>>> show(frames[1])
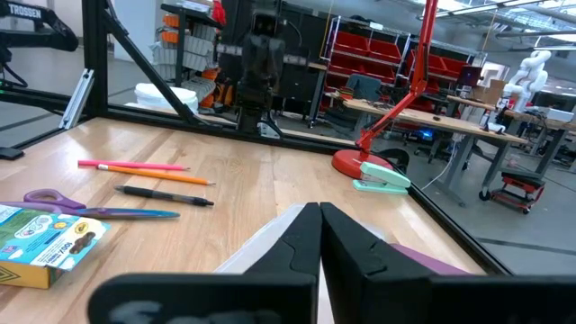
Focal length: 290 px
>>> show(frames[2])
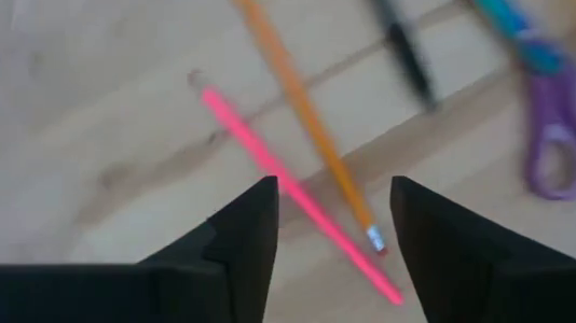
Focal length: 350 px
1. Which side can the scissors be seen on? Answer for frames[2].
Right
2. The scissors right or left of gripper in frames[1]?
Left
